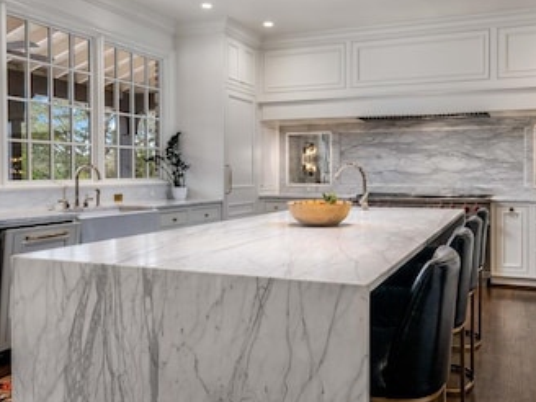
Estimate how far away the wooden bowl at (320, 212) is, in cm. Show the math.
Opposite edges: (288, 209), (350, 209)
Physical span ~ 31.0 cm
Span in the image = 350 - 288 = 62 px
Focal length ~ 560 px
Depth = focal length * physical span / span in the image = 560 * 31.0 / 62 = 280.0 cm
